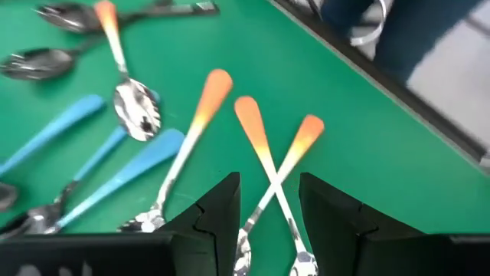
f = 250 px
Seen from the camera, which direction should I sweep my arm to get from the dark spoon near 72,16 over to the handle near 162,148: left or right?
right
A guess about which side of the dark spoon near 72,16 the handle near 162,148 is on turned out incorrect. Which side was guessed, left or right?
left
